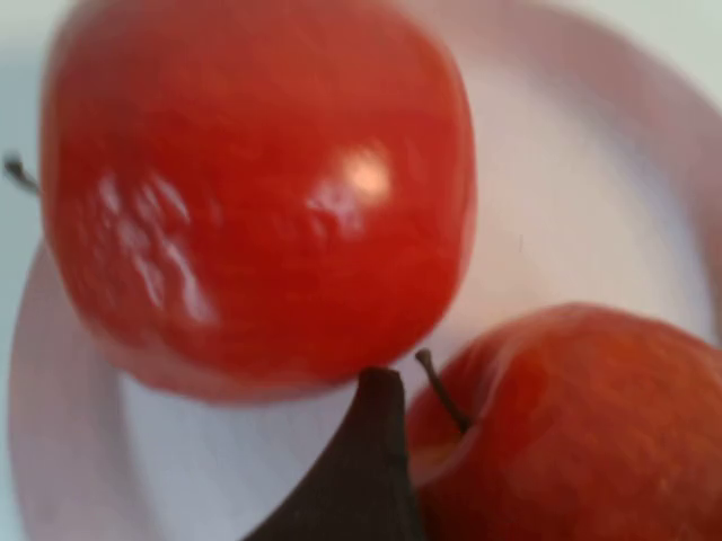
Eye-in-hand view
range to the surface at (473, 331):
6.8 in
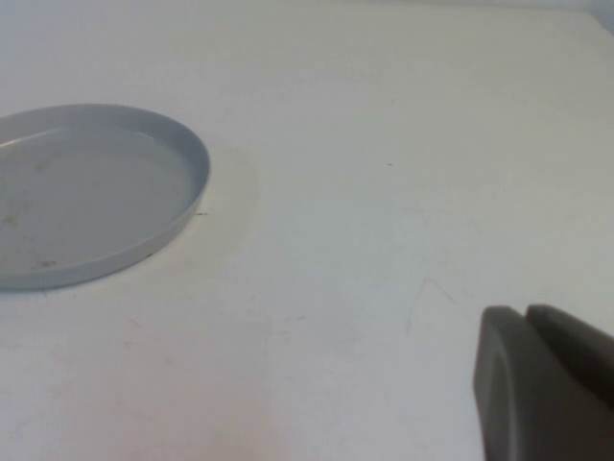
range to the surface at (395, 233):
14.2 in
